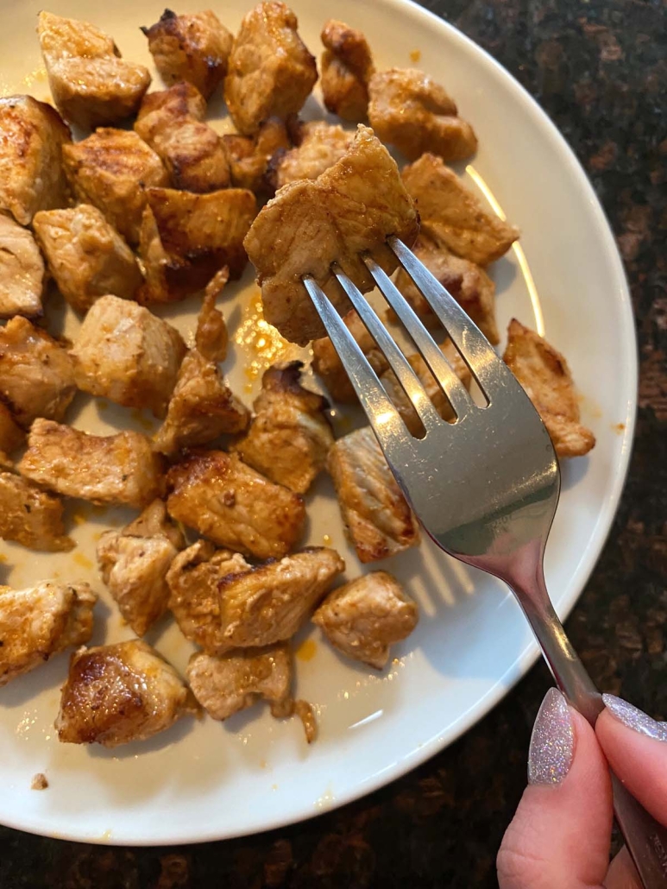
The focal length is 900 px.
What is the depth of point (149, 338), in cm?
16.5
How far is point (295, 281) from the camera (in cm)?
13.9
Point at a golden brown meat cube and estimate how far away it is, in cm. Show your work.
Location: (335, 231)
Edges: (265, 317), (389, 156)
Apparent size = sqrt((389 - 265)**2 + (317 - 156)**2) = 203 px
Real size ~ 3.0 cm
Distance from the camera = focal length * real size / apparent size = 900 * 3.0 / 203 = 13.3 cm
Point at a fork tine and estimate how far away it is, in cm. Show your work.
Location: (359, 373)
Edges: (306, 274), (397, 442)
Apparent size = sqrt((397 - 306)**2 + (442 - 274)**2) = 191 px
Real size ~ 2.8 cm
Distance from the camera = focal length * real size / apparent size = 900 * 2.8 / 191 = 13.2 cm
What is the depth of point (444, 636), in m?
0.161
